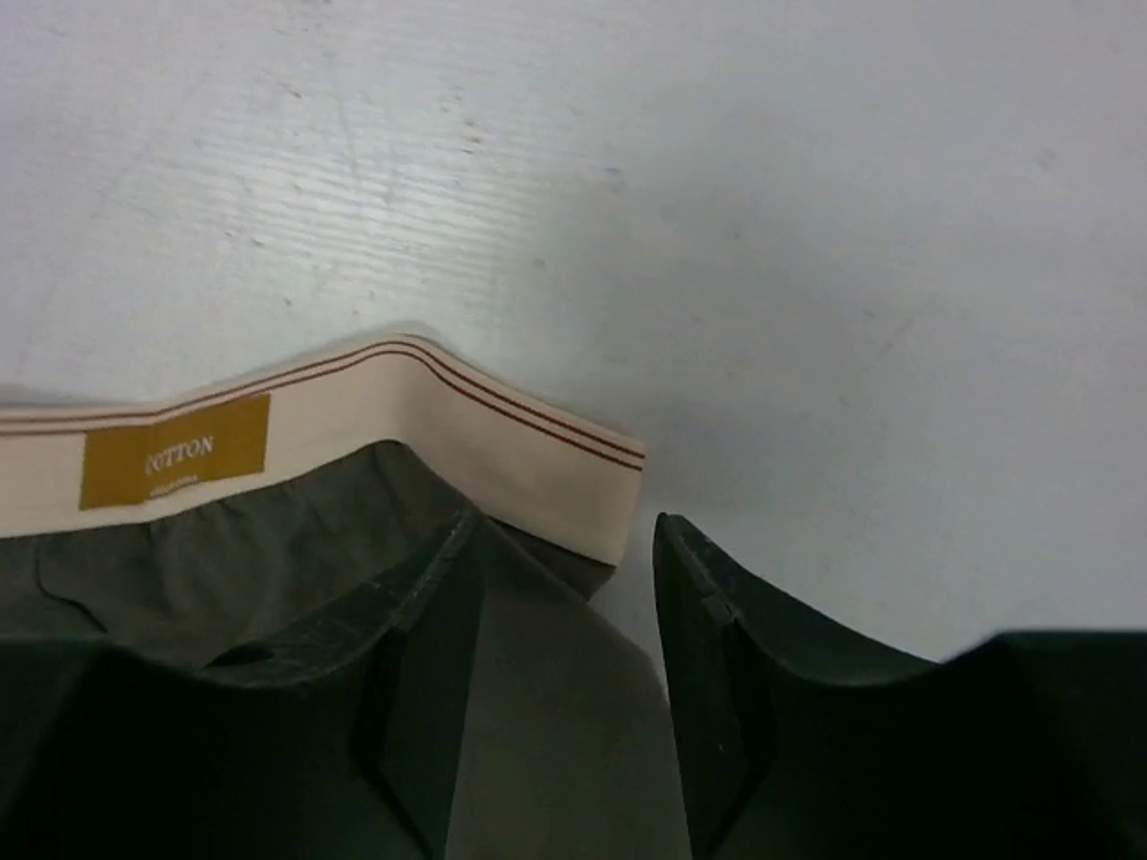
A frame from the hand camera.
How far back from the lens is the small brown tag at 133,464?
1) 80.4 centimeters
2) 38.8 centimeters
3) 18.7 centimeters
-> 3
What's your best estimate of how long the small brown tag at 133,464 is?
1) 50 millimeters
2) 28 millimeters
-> 1
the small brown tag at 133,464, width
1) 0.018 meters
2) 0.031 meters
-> 1
